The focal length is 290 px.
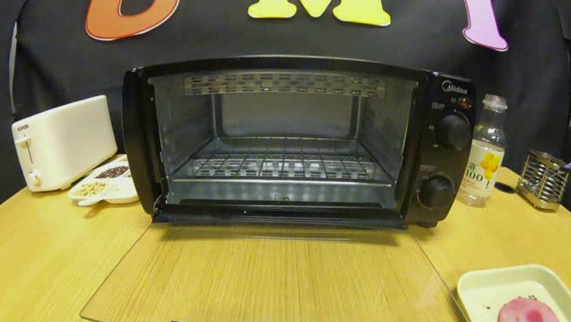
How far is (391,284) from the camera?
7.74 inches

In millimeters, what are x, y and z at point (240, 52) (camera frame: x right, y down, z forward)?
(-96, -273, 567)

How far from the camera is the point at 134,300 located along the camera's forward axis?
0.18 metres

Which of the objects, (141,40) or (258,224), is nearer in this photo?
(258,224)

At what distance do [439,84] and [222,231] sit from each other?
26.8 centimetres

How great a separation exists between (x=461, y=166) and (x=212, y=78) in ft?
0.83

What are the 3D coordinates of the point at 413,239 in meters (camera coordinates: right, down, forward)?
(0.136, 0.089, 0.262)

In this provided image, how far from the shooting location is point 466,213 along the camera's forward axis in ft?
1.03

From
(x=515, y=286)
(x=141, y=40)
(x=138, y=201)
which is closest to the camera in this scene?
(x=515, y=286)

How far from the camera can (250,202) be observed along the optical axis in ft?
0.90

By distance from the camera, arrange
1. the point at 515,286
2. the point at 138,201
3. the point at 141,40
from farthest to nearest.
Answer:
the point at 141,40 → the point at 138,201 → the point at 515,286

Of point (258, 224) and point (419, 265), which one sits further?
point (258, 224)

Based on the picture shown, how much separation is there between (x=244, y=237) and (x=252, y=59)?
0.625 feet

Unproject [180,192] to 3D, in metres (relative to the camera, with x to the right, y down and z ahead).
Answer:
(-0.113, 0.034, 0.286)

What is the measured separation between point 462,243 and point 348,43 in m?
0.51

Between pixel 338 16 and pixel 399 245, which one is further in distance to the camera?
pixel 338 16

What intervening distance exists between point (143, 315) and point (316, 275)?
5.84 inches

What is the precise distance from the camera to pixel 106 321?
14.9cm

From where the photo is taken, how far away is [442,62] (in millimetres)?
571

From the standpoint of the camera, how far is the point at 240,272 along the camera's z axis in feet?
0.71

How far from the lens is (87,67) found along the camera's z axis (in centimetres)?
54.5

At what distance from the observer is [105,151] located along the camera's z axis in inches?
19.32

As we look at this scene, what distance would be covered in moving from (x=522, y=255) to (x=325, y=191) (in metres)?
0.25
